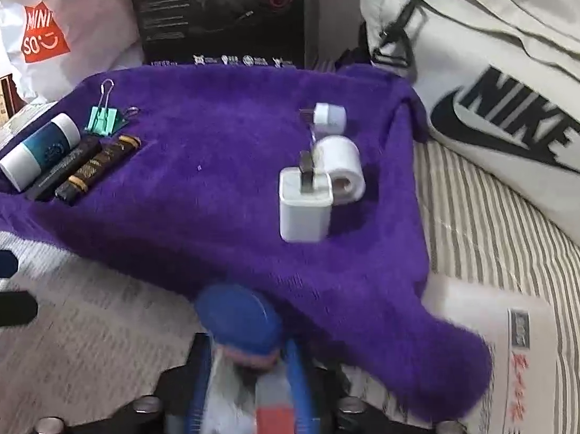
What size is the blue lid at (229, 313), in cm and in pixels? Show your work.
True size: about 3.6 cm
Edge pixels: (194, 302), (282, 332)
Size in the image = sqrt((282 - 194)^2 + (332 - 302)^2) = 93 px
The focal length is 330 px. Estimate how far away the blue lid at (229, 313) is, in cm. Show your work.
Depth = focal length * true size / size in the image = 330 * 3.6 / 93 = 12.8 cm
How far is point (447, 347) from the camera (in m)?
0.100
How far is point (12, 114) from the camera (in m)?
0.580
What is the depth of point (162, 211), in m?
0.195
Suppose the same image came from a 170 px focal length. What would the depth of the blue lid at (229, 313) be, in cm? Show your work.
Depth = focal length * true size / size in the image = 170 * 3.6 / 93 = 6.6 cm
